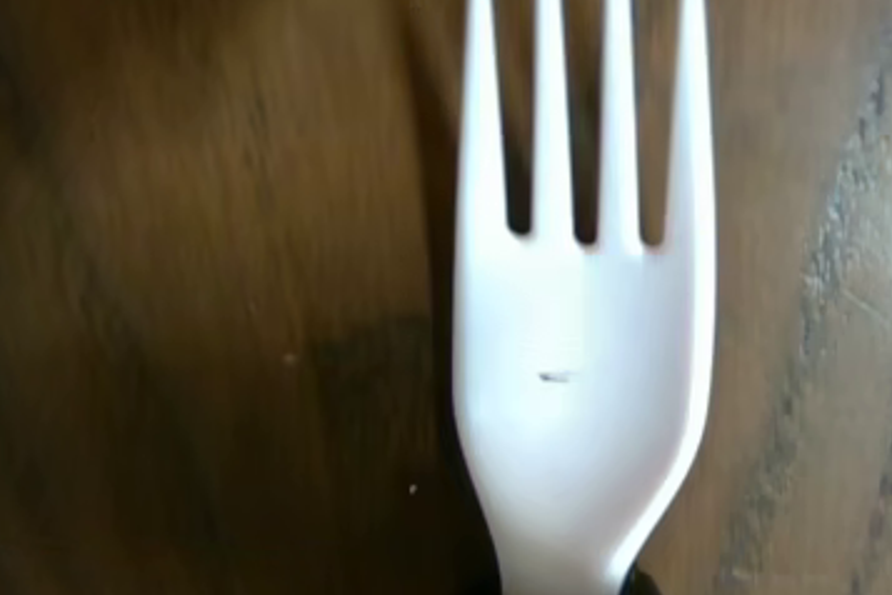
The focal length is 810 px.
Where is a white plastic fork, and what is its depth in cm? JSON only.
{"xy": [585, 318], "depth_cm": 7.8}
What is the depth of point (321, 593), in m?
0.10
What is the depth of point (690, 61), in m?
0.07
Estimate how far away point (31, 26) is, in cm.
7.2
